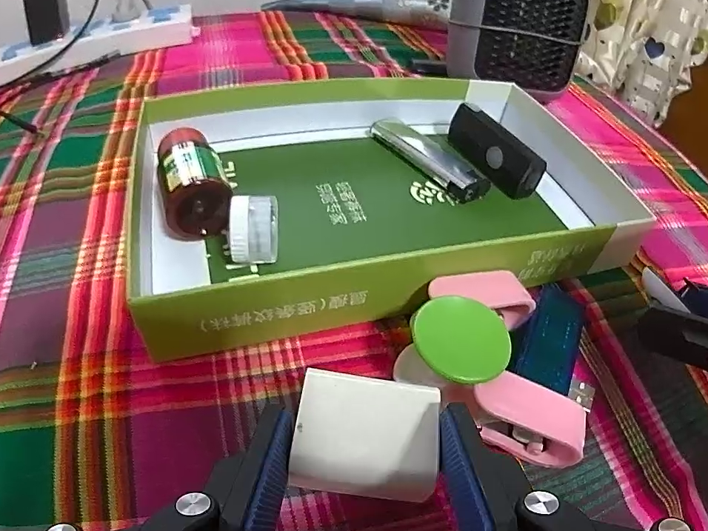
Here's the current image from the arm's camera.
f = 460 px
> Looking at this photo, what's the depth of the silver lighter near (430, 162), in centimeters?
23.9cm
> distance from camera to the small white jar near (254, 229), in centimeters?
17.0cm
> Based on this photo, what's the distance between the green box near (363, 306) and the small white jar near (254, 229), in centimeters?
5.1cm
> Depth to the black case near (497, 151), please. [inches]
9.5in
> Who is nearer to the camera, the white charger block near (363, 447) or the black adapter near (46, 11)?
the white charger block
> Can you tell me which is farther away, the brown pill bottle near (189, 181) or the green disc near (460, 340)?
the brown pill bottle
